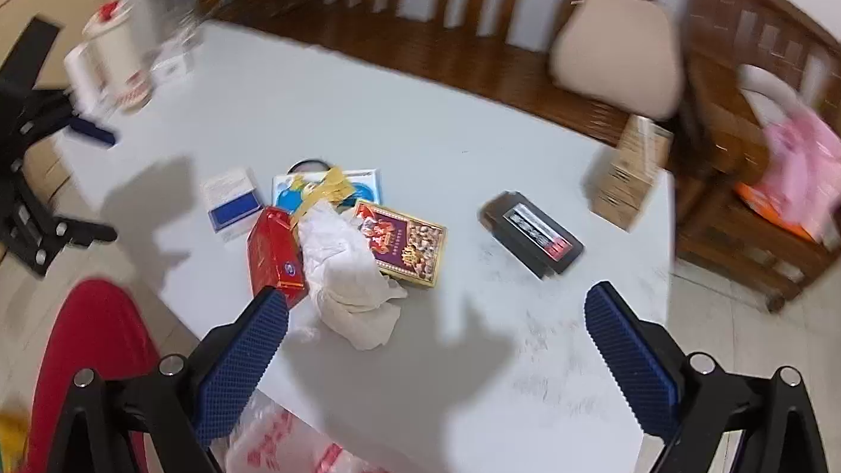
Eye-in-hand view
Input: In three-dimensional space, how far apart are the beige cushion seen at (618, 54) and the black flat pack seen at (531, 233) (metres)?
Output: ~0.876 metres
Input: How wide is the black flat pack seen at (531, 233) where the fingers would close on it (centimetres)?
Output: roughly 5.6 centimetres
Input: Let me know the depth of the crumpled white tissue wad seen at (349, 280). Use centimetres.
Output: I'd estimate 29.6 centimetres.
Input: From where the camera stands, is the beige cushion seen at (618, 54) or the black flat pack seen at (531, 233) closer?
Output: The black flat pack is nearer the lens.
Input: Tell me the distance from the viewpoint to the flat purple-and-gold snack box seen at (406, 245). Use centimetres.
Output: It's 32.7 centimetres away.
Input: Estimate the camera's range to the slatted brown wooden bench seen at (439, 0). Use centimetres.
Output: The camera is 131.0 centimetres from the slatted brown wooden bench seen at (439, 0).
